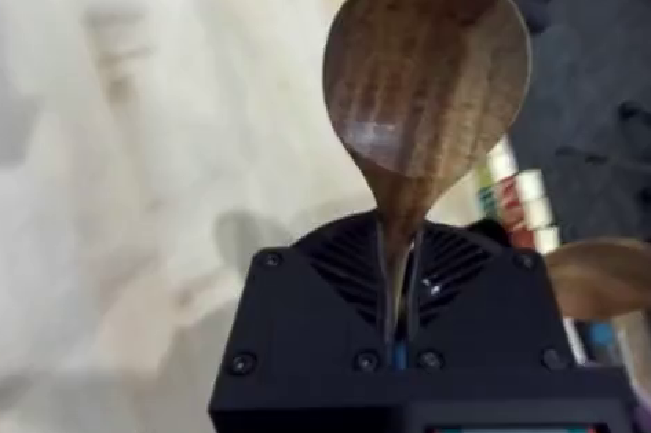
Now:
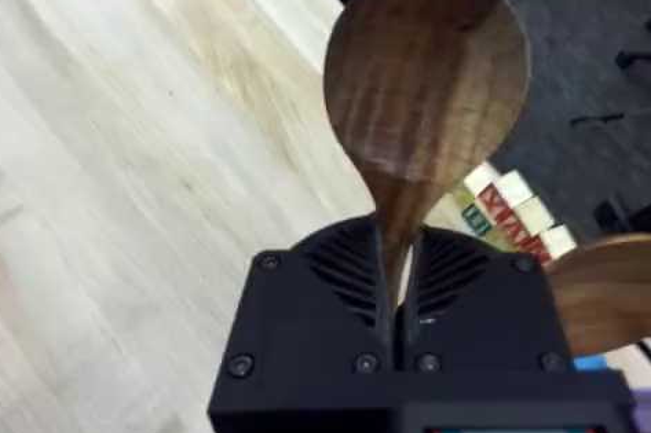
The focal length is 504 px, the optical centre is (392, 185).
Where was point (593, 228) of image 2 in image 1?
hidden
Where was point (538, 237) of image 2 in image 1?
[533, 231]
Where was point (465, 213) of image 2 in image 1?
[482, 192]
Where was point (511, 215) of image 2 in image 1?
[518, 206]
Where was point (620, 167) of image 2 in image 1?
[584, 203]
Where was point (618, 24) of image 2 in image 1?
[633, 76]
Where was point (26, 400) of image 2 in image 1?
[121, 205]
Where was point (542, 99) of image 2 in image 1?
[543, 118]
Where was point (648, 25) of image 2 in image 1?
out of view
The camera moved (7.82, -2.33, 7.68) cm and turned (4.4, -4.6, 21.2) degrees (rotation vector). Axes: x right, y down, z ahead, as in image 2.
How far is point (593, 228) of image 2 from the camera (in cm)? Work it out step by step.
Same point in image 1: hidden, so can't triangulate
Estimated depth ≈ 171.5 cm
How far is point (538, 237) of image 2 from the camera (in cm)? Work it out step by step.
Same point in image 1: (533, 231)
Lens distortion: small
Without the rotation = (533, 231) rotated by (-4.4, 4.6, -21.2) degrees = (592, 208)
Shift in x = 592 − 538 = 54 px
Pixels from centre = 592 − 392 = 200 px
Depth = (focal length × move right − pixels from centre × move ahead) / shift = (504 × 7.82 − 200 × 7.68) / 54 = (3941.28 − 1536) / 54 = 2405.28 / 54 = 44.5 cm
